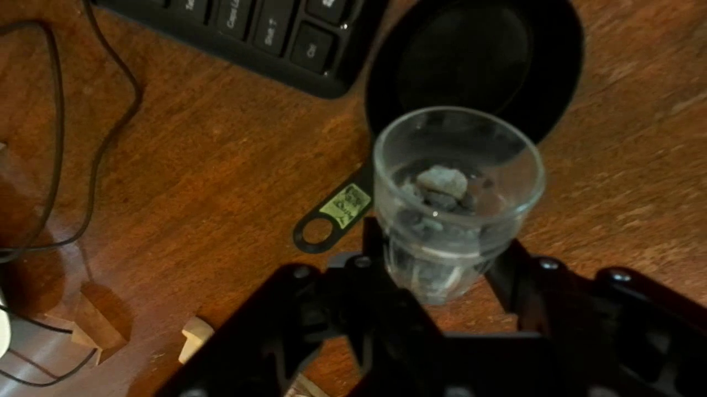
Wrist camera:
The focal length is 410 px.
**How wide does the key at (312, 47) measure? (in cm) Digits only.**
1.9

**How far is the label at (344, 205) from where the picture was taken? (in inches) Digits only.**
8.3

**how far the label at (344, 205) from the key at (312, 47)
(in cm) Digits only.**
7.9

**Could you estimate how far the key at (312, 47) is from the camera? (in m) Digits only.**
0.192

